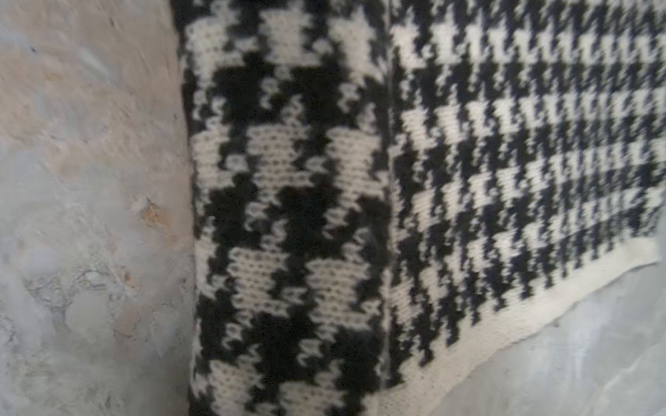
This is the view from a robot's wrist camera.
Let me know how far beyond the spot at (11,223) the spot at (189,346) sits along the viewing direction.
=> ~31 mm
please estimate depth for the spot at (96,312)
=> ~100 mm
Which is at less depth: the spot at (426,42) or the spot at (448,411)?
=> The spot at (426,42)
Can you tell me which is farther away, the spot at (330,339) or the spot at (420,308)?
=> The spot at (420,308)
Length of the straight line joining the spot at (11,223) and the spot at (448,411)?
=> ~201 mm
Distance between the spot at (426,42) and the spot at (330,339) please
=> ~122 mm
